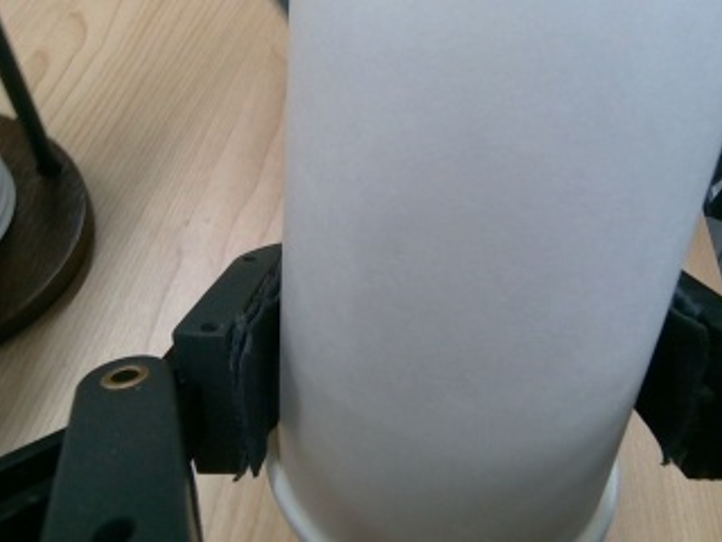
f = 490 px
1. distance from camera to the spot at pixel (206, 111) in inches? Digits only.
9.3
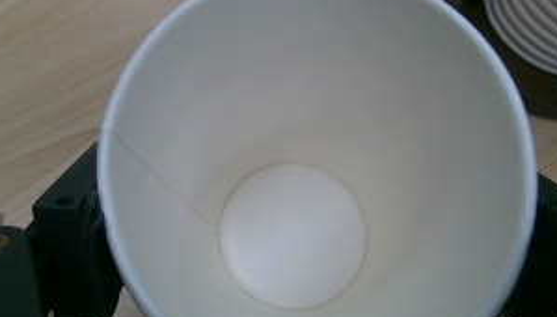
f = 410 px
2. distance from camera to the spot at pixel (43, 84) in inches? Digits only.
6.7
